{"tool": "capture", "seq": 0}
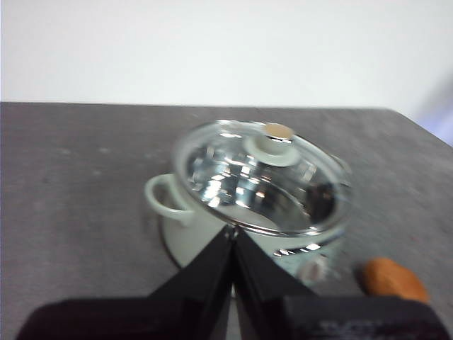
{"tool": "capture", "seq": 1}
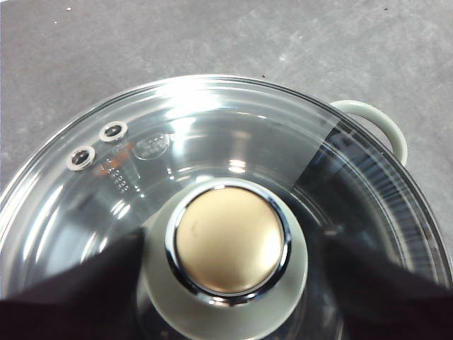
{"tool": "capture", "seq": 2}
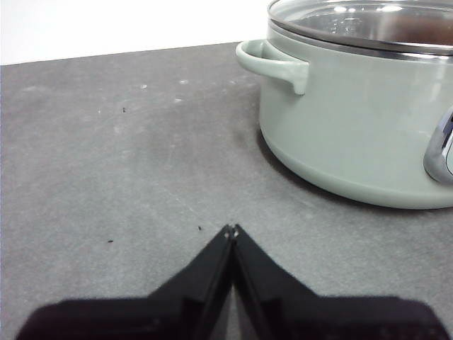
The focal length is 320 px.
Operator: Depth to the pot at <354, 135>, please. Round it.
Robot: Roughly 9 inches.
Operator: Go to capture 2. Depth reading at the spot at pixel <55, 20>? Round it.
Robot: Roughly 24 inches.
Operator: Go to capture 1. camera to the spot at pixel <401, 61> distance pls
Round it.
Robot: Roughly 16 inches.
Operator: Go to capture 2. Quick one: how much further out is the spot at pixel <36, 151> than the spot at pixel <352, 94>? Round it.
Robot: Roughly 6 inches.
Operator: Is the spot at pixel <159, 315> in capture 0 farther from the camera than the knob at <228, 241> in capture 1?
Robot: No.
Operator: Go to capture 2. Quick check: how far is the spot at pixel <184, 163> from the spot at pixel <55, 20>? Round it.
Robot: Roughly 19 inches.
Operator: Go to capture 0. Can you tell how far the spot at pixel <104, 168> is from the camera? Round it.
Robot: Roughly 23 inches.
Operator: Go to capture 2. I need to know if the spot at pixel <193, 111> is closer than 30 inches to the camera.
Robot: Yes.
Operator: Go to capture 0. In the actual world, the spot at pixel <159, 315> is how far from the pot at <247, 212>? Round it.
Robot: Roughly 19 inches.
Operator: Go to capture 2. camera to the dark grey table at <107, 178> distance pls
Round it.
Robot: Roughly 13 inches.
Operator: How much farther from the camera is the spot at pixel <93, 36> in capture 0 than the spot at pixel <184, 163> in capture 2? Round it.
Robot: 13 inches.
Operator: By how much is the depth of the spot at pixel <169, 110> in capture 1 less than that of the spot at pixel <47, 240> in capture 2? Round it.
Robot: 2 inches.
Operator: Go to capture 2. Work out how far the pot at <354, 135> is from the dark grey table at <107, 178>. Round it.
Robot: Roughly 9 inches.
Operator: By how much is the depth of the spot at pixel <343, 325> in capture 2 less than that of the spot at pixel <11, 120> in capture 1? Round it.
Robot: 12 inches.
